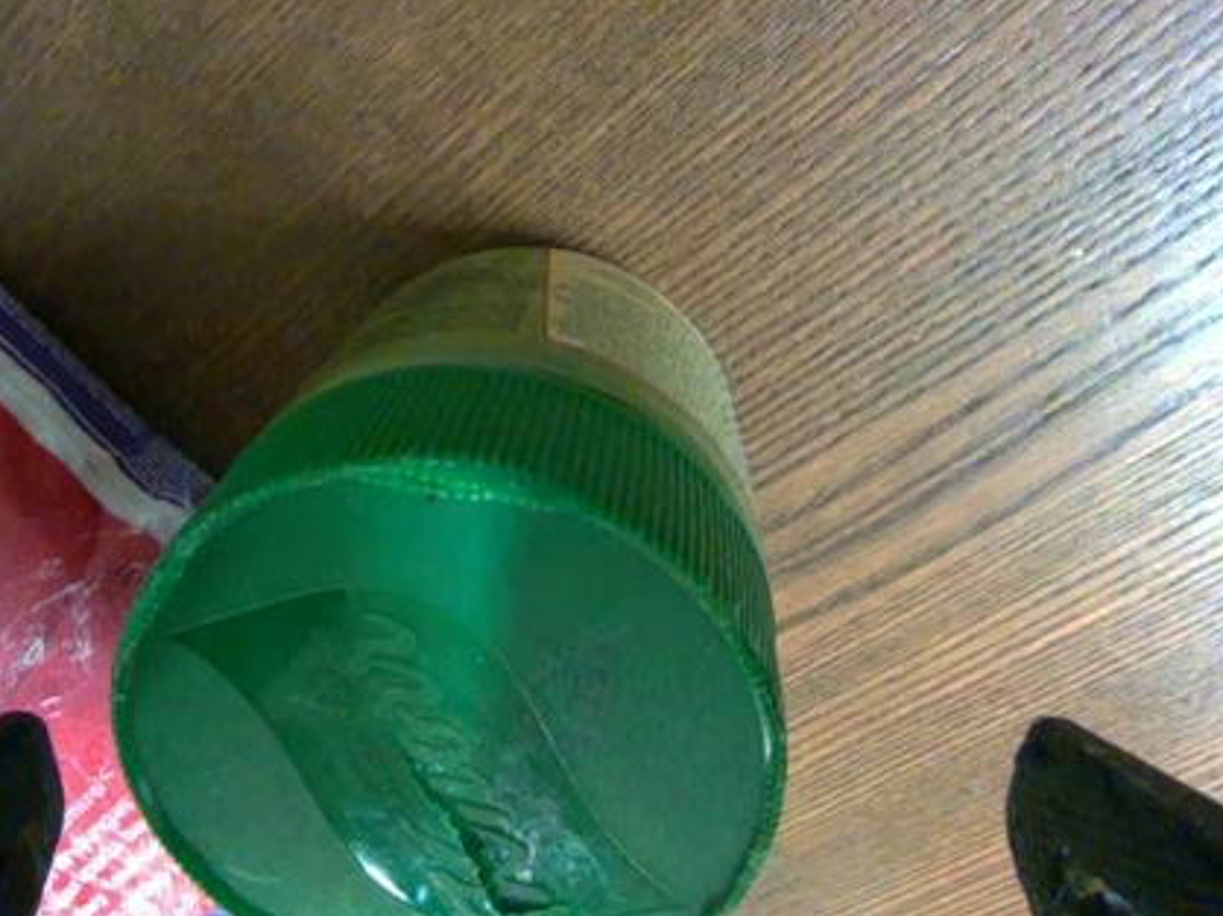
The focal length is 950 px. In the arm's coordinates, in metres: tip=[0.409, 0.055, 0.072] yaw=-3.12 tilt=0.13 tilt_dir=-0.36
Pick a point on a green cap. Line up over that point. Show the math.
Green cap: pixel (411, 586)
Going straight down, the gripper lands at: (522, 769)
Offset right in the image ≈ -0.009 m
Offset up in the image ≈ 0.023 m
Image right, in the arm's axes = (cos(yaw), sin(yaw)) = (cos(-3.12), sin(-3.12)) = (-1.000, -0.022)
Image up, in the arm's axes = (-sin(yaw), cos(yaw)) = (0.022, -1.000)
Move = offset right * image right + offset up * image up = -0.009 * (-1.000, -0.022) + 0.023 * (0.022, -1.000) = (0.010, -0.023) m
New position = tip + move = (0.409, 0.055) + (0.010, -0.023) = (0.419, 0.032) m
Length of the move = sqrt(0.010^2 + (-0.023)^2) = 0.025 m
Lined up before moving (within 0.02 m)? 0.025 >= 0.02, so no
